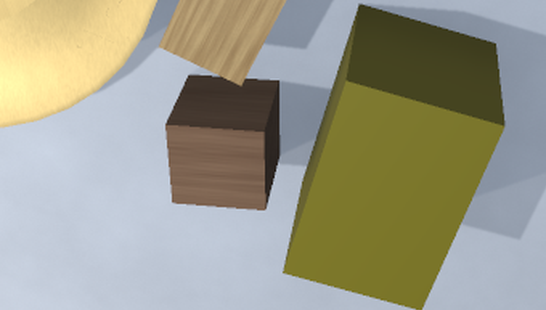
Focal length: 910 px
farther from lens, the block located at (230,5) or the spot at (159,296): The spot at (159,296).
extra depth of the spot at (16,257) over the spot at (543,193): 3.0 in.
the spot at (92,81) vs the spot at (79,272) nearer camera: The spot at (92,81).
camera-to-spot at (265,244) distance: 18.4 in.
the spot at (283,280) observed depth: 18.8 in.
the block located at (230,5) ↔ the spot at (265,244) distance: 6.1 in.
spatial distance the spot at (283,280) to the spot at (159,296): 2.7 in.
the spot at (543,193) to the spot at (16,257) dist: 10.8 in.
